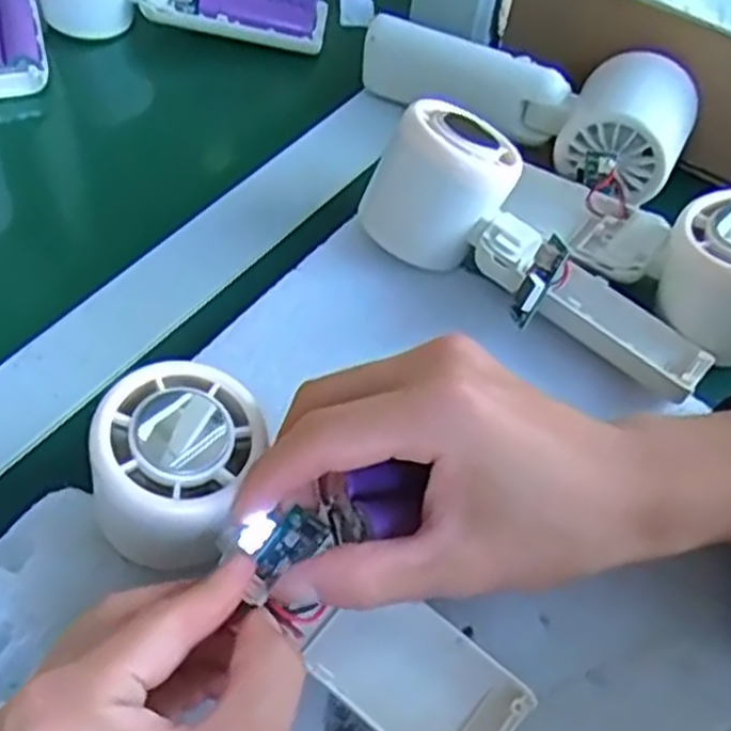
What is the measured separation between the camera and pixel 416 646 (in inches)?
11.07

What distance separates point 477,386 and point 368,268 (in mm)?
157

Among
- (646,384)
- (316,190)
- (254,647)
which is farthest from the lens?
(316,190)

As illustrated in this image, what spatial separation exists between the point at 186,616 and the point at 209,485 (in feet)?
0.163

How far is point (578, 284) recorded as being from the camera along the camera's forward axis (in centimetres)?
39.7

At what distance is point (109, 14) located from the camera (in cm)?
49.2

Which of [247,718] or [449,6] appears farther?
[449,6]

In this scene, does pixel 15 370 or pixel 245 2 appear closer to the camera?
pixel 15 370

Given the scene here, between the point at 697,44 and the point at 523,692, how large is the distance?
0.320m

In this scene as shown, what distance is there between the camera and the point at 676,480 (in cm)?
26.9

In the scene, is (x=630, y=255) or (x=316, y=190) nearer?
(x=630, y=255)

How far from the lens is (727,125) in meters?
0.483

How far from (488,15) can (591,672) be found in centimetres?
34.1

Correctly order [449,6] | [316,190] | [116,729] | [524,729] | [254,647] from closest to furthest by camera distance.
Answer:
1. [116,729]
2. [254,647]
3. [524,729]
4. [316,190]
5. [449,6]

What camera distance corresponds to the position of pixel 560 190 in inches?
16.77

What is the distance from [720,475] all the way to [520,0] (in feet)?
0.977

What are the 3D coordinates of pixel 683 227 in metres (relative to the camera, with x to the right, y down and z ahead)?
(0.130, -0.056, 0.367)

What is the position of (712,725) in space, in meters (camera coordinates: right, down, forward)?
(0.114, 0.119, 0.285)

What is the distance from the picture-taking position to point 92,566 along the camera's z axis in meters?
0.292

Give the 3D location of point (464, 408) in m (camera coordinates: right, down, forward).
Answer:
(0.027, 0.012, 0.236)

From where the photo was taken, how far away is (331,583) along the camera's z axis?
24.7 centimetres

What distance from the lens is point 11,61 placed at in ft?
1.493

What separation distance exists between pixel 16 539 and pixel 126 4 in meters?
0.333
